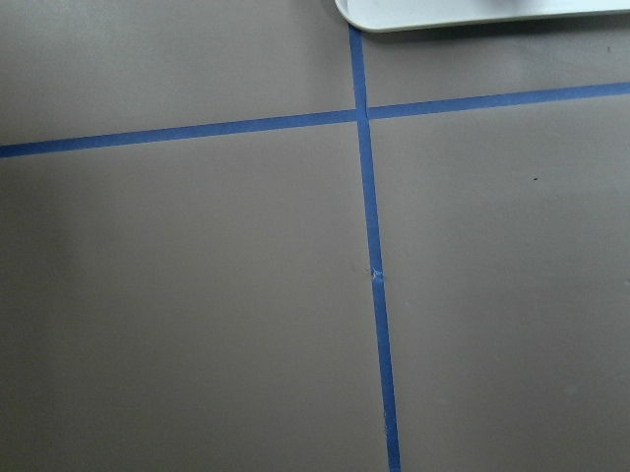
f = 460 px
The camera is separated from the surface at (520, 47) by 37.3 cm.
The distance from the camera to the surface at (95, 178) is 38.6 cm.
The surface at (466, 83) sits 37.5 cm from the camera.
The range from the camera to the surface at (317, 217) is 38.2 cm.
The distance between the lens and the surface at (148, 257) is 38.7 cm.
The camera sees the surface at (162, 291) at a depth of 38.7 cm.
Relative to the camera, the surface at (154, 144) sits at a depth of 38.4 cm.
